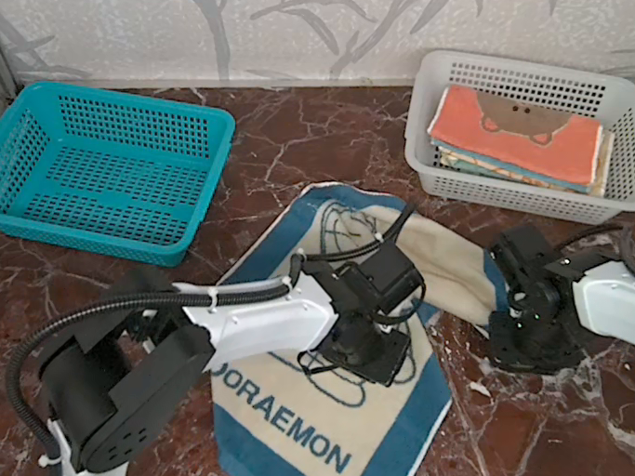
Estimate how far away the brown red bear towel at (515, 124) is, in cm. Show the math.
Edge pixels: (429, 96), (601, 151)
Physical size ≈ 28.0 cm
Size in pixels = √((601 - 429)² + (151 - 96)²) = 181 px
Focal length ≈ 680 px
Distance from the camera = focal length · physical size / size in pixels = 680 · 28.0 / 181 = 105.2 cm
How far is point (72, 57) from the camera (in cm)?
125.1
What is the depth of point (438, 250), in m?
0.972
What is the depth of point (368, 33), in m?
1.212
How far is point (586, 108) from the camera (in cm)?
115.3
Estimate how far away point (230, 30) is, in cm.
120.5
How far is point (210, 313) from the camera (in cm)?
53.3
